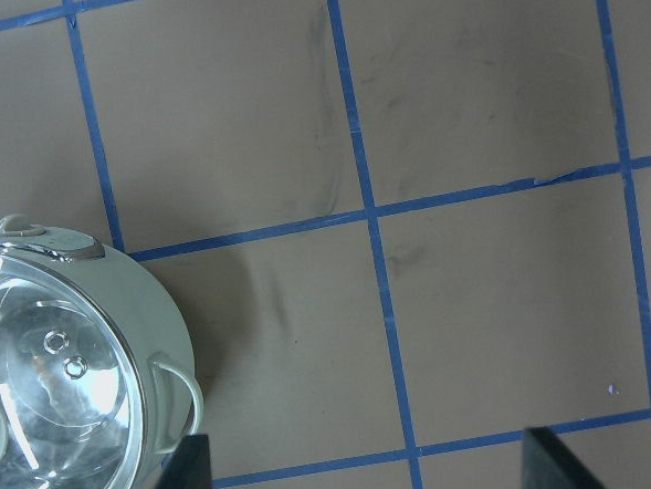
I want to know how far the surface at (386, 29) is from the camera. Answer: 463 mm
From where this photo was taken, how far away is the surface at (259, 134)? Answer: 477 mm
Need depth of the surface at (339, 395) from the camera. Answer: 495 mm
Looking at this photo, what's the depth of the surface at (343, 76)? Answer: 469 mm
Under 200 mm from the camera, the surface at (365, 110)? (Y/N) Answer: N
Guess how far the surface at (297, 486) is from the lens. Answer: 505 mm
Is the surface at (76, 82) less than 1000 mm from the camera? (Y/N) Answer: Y
